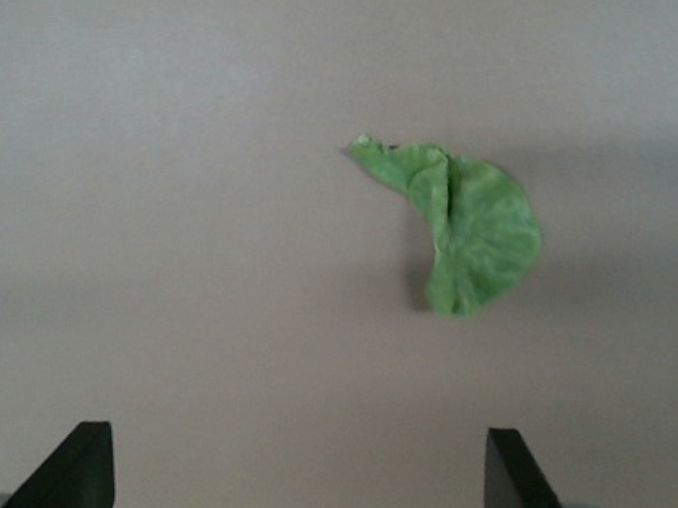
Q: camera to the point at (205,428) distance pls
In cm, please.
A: 47.5cm
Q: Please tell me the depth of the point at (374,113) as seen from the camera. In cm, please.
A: 42.5cm
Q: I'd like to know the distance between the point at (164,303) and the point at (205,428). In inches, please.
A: 3.9in
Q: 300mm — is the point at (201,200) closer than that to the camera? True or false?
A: false
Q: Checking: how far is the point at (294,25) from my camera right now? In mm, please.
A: 413mm
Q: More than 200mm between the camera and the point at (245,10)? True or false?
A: true
